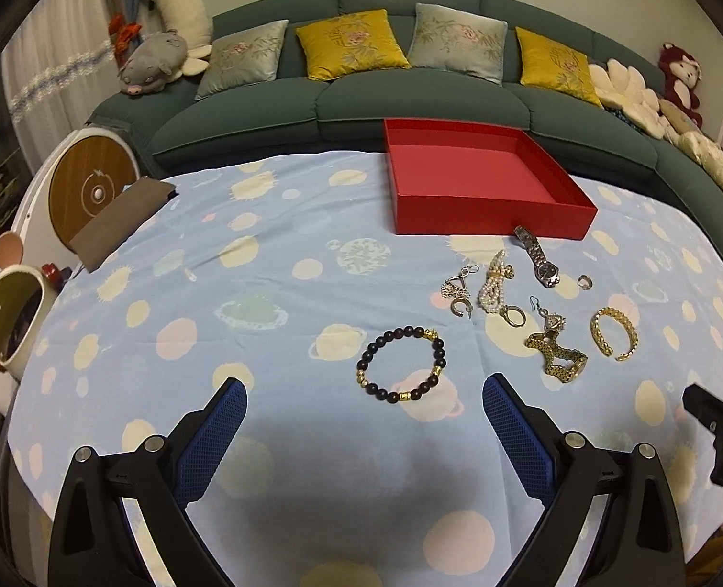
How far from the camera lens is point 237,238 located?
0.316 m

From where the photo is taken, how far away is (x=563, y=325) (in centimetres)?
21.6

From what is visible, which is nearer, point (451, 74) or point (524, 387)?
point (524, 387)

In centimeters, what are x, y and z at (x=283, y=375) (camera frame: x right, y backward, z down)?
(-5.8, -21.0, 6.1)

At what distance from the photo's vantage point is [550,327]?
21.6 cm

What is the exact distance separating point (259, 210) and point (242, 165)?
0.152 metres

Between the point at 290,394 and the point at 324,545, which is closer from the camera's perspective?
the point at 324,545

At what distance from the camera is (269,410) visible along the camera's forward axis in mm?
193

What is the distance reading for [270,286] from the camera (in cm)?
26.7

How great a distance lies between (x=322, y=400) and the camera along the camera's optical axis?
0.197 metres

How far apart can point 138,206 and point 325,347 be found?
1.405 ft

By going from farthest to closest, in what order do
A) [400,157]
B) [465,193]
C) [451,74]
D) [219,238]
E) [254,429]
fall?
[451,74], [400,157], [465,193], [219,238], [254,429]

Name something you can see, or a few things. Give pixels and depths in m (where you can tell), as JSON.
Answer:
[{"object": "empty red tray", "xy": [489, 220], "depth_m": 0.278}, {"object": "beaded bracelet", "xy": [402, 363]}]

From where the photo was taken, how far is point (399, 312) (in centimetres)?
24.1

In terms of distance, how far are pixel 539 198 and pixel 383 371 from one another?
1.070 feet

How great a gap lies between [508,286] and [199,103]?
1.319 metres

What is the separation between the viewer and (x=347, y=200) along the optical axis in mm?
345

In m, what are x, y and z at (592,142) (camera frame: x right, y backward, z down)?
(0.815, -0.710, -0.544)
